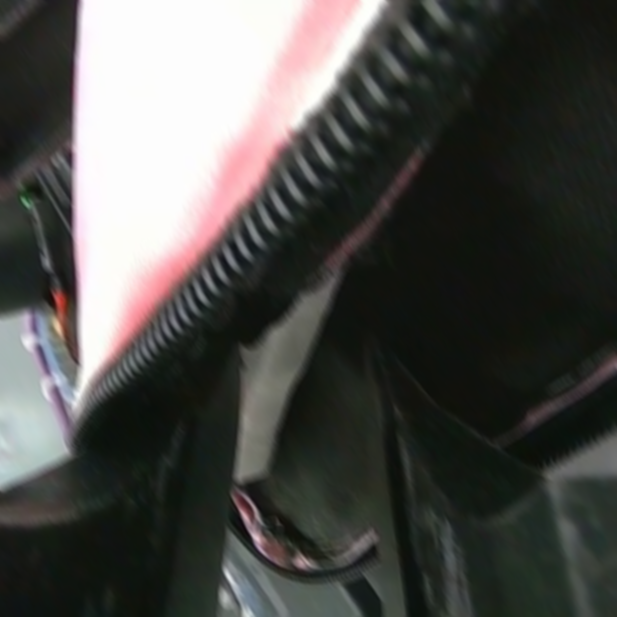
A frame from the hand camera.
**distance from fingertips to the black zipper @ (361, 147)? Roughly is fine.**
9 cm

